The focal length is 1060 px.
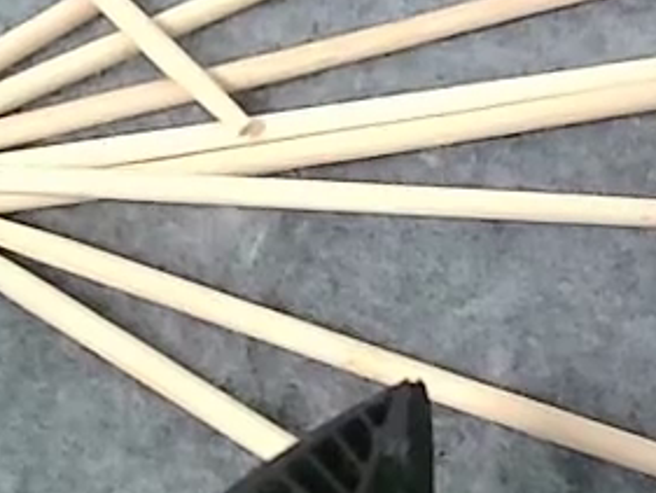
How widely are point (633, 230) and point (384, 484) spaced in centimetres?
8.9

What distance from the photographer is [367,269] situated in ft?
0.616

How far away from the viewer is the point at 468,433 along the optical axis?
0.172m

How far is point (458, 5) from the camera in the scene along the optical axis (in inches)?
8.25

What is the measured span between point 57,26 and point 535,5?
3.69 inches

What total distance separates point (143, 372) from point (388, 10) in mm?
87

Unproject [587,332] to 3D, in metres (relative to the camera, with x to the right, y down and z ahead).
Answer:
(0.044, 0.015, 0.178)

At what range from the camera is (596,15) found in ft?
0.684

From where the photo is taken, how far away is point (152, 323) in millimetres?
187

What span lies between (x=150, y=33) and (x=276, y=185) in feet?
0.135

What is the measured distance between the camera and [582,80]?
0.197m

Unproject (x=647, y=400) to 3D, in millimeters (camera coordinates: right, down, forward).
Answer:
(53, 26, 172)

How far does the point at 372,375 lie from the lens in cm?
17.6

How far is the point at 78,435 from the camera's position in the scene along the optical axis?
181mm

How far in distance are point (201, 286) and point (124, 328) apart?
14mm

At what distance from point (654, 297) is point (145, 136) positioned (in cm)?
9.6

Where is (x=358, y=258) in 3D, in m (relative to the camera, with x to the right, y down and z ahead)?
(0.005, 0.002, 0.189)

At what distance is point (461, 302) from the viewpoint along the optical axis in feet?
0.601
